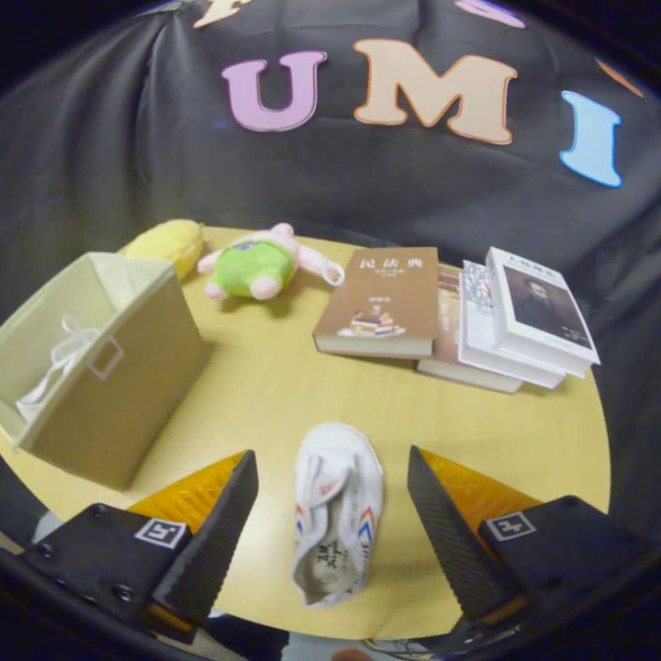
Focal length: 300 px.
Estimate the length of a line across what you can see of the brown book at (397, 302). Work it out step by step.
Actual size ≈ 16.2 cm
Edges: (329, 302), (437, 302)
Apparent size = 437 − 329 = 108 px
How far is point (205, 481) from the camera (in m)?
0.105
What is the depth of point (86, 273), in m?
0.315
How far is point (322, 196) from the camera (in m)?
0.700
